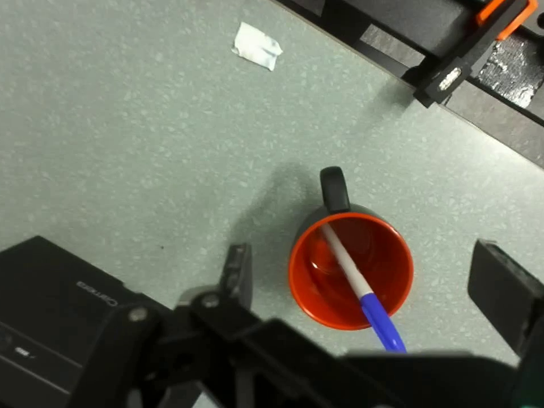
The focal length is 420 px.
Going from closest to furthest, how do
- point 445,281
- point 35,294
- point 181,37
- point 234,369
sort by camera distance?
point 234,369, point 35,294, point 181,37, point 445,281

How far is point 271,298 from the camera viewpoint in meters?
0.403

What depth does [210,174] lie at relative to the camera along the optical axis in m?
0.383

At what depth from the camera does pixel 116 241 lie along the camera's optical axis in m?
0.402

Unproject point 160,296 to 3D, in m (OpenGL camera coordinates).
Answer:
(-0.110, -0.091, -0.411)

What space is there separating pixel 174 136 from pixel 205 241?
0.335 ft

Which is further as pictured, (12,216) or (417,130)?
(12,216)

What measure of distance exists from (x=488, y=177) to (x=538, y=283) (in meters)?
0.267

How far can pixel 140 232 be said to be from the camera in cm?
39.9

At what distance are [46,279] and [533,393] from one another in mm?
370

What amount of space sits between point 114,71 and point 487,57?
317mm

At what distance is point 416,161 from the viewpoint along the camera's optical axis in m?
0.367

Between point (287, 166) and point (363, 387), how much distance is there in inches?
12.16

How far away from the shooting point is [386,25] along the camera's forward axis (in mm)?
340

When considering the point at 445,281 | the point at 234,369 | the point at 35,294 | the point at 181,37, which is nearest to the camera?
the point at 234,369

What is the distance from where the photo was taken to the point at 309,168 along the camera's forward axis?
37.5 cm

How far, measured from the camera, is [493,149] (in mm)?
359

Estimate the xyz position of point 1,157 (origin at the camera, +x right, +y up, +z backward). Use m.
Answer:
(-0.252, 0.043, -0.393)

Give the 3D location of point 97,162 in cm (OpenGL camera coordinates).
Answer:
(-16.1, 3.9, -38.8)

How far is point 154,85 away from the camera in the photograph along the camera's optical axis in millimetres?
370

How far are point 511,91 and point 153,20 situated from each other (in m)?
0.308

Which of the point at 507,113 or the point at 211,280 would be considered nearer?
the point at 507,113

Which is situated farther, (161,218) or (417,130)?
(161,218)
